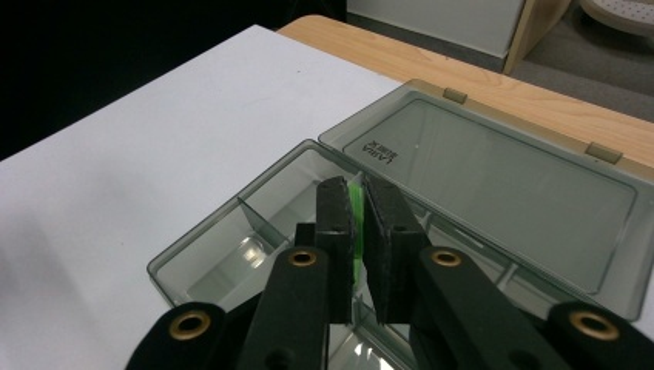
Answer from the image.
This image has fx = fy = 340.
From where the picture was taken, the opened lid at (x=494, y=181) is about 0.24 m away.
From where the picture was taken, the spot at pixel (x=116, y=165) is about 0.30 m away.
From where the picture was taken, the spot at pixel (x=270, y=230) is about 0.20 m away.
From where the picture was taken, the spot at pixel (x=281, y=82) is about 0.35 m away.
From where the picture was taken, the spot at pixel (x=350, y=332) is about 0.19 m away.
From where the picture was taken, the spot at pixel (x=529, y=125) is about 0.26 m away.
